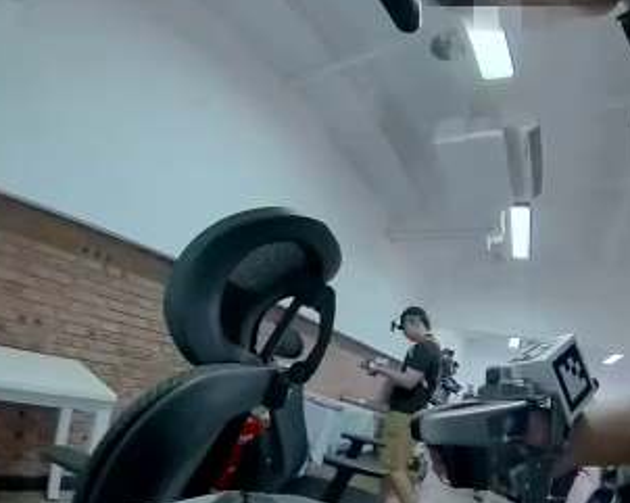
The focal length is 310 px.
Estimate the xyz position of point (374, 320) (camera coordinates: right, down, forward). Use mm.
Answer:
(739, 812, 3827)

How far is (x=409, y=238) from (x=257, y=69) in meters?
2.638

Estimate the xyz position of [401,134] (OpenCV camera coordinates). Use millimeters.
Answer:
(859, -1157, 3214)

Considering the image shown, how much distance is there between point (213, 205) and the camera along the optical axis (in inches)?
77.80

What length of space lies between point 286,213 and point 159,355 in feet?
5.632

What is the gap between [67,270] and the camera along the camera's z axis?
1.258 metres

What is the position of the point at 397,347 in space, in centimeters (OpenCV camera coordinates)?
(124.4, 135.3, 451.8)

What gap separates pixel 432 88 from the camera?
264.1 centimetres

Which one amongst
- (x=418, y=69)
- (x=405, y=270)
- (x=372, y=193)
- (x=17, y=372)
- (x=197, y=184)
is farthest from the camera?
(x=405, y=270)

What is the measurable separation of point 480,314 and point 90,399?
16.703 feet

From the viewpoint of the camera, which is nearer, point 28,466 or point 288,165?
point 28,466

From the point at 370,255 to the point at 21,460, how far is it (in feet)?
11.913

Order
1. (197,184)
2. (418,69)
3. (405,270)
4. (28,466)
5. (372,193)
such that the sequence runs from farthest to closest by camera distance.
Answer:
(405,270) → (372,193) → (418,69) → (197,184) → (28,466)

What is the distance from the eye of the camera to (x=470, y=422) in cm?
25.6

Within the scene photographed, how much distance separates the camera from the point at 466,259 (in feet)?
16.685

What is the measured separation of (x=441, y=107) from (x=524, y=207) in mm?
1197

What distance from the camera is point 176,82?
1781 mm

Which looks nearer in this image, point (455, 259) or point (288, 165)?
point (288, 165)

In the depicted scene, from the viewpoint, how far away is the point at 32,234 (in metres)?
1.136

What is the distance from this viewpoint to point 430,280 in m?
5.278

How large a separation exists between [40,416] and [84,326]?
0.521 metres

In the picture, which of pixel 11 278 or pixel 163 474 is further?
pixel 11 278

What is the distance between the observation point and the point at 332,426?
6.807ft
